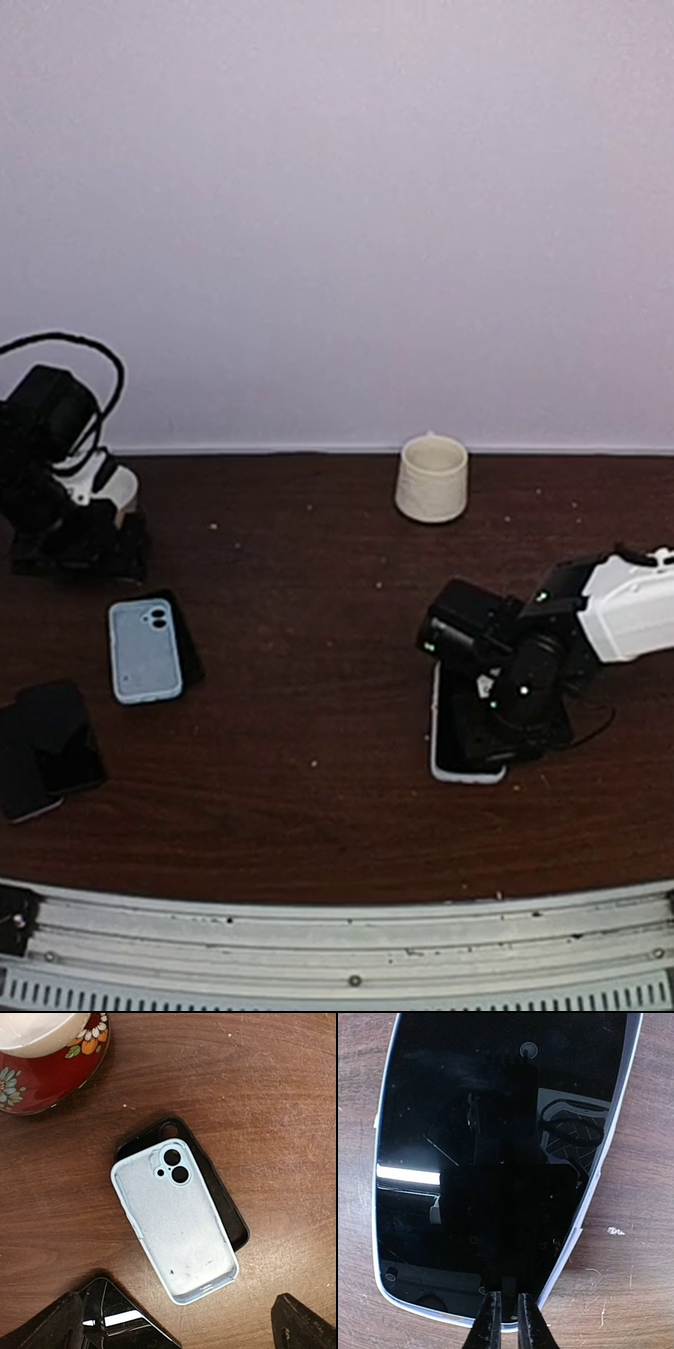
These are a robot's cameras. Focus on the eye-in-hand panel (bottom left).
**If the hand keeps moving straight where it points, how far until the fingertips are level with the black case at pixel (225, 1212) in centimeters? Digits only.**
14.1

**If the hand keeps moving straight where it points, how far until the fingertips are level with the empty light-blue phone case at pixel (173, 1219) in centimeters? Digits only.**
12.2

**If the hand keeps moving straight where it points, how far until the fingertips are level with the white bowl at pixel (36, 1055) in centimeters? Digits only.**
14.1

**Is the closest approach of the TCP's axis to the empty light-blue phone case at pixel (173, 1219) within 1 centimeter? (Y/N)**
N

**What two moves in the plane normal to the approach direction would put the TCP in line with the white bowl at pixel (36, 1055) in centimeters? Digits only. Use signs: + is right and up.**
-13.2, +12.9

**Does the extended centerline of the gripper come within 3 centimeters of the black case at pixel (225, 1212)? (Y/N)**
N

